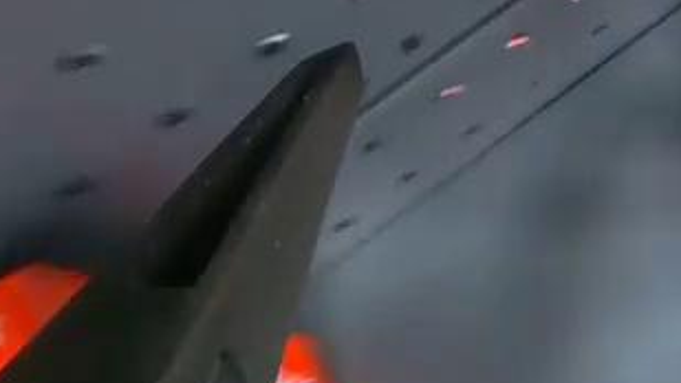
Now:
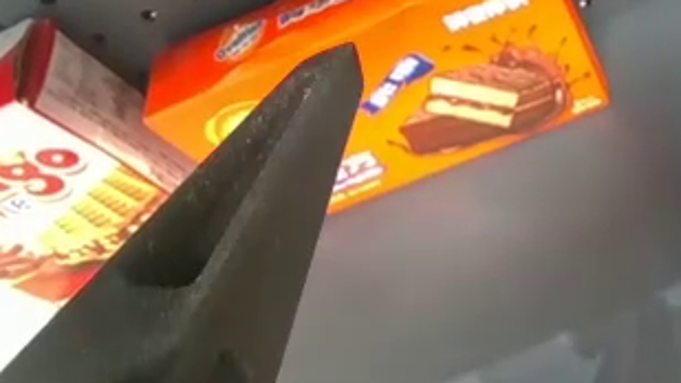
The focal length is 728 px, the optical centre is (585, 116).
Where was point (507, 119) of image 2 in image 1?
out of view
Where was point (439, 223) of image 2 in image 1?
out of view
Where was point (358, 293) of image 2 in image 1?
out of view
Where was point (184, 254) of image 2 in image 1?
on the gripper
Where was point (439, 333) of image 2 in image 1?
out of view
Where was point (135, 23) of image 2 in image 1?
out of view
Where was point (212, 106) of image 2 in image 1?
out of view
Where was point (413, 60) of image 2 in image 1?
out of view
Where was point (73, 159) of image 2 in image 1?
out of view
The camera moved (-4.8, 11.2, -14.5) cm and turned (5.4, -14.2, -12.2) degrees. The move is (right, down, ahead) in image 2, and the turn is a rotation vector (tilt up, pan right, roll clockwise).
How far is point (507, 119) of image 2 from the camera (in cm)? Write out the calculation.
In image 1: out of view, so can't triangulate
Estimated depth ~ 33.2 cm
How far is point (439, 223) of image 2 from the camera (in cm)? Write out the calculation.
In image 1: out of view, so can't triangulate
Estimated depth ~ 33.1 cm
